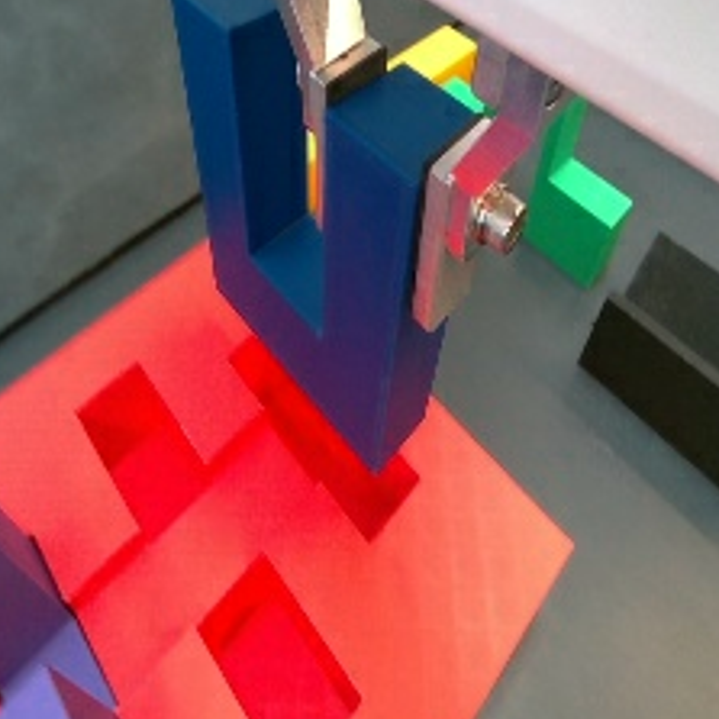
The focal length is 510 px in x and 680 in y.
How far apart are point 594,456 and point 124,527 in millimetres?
257

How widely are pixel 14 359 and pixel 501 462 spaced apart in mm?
312

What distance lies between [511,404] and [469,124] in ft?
0.71

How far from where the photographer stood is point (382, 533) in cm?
22.1

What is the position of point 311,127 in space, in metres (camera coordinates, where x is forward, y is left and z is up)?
(0.130, 0.012, 0.045)

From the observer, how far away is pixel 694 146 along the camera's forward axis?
0.212 feet

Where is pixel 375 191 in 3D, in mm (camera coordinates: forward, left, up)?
(121, -4, 30)

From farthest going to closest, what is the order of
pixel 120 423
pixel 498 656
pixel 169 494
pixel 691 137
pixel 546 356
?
1. pixel 546 356
2. pixel 120 423
3. pixel 169 494
4. pixel 498 656
5. pixel 691 137

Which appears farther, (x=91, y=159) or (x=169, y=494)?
(x=91, y=159)

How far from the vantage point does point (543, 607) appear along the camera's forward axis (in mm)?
259

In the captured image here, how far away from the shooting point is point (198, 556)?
0.731ft

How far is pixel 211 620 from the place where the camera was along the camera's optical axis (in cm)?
21.6

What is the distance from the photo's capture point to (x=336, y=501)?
0.796ft

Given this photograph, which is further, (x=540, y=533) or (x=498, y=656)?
(x=540, y=533)

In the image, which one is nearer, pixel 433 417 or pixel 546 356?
pixel 433 417

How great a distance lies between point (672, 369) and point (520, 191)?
175 millimetres

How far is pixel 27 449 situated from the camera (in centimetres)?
23.4

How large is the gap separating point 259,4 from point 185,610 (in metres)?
0.18

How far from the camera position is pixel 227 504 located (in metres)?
0.23

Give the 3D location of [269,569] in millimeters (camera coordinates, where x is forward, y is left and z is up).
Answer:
(218, 39, -68)

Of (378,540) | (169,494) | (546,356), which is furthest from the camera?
(546,356)

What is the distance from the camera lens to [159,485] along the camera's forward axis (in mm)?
247

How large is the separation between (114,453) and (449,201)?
0.22 m
